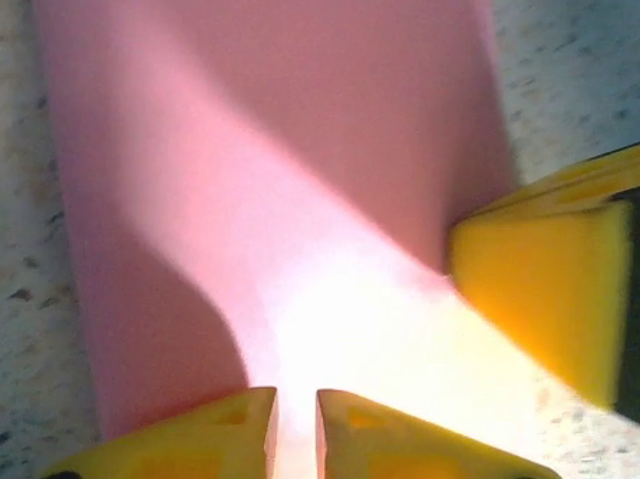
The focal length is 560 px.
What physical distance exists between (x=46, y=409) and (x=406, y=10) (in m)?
0.098

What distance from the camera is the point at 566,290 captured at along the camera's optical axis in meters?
0.095

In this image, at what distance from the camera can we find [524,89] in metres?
0.130

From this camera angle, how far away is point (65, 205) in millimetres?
84

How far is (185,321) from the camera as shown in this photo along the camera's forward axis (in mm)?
95

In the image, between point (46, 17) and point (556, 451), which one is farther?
point (556, 451)

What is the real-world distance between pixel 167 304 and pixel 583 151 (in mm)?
109

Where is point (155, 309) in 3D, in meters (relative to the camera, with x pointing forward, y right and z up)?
(0.092, -0.027, -0.012)

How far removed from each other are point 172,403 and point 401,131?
0.068 m

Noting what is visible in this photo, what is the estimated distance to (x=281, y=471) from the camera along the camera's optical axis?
106 millimetres

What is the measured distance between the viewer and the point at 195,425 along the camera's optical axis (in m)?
0.077

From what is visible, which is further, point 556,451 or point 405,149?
point 556,451

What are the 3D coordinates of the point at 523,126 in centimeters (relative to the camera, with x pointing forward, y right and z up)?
(13.1, 4.7, 2.6)

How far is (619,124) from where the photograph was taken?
148 mm

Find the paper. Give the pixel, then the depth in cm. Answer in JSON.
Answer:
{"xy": [260, 85], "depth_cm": 9.8}

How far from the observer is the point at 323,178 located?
0.106 meters

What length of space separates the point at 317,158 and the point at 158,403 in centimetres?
5.2

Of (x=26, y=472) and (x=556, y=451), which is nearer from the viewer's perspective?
(x=26, y=472)
